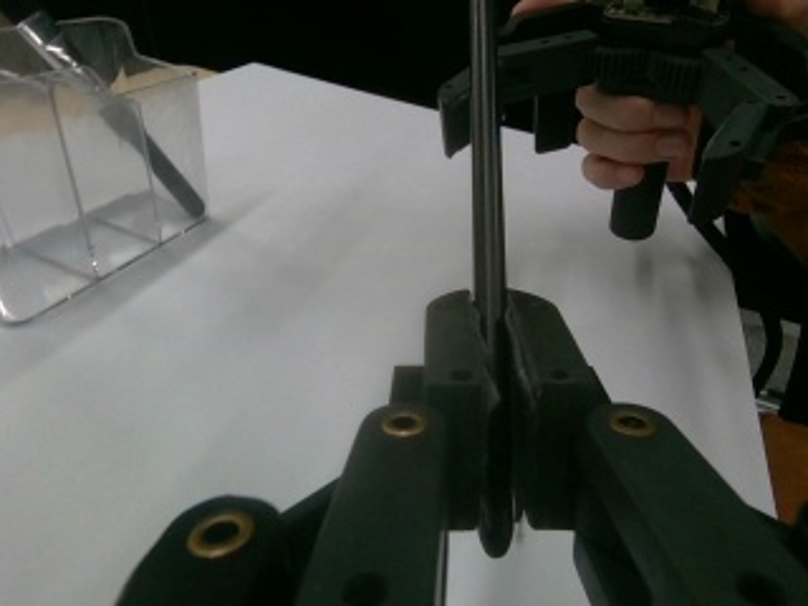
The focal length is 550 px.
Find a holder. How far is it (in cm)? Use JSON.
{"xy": [54, 185], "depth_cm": 22.8}
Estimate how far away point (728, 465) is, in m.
0.24
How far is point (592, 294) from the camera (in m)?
0.33
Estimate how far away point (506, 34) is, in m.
0.22
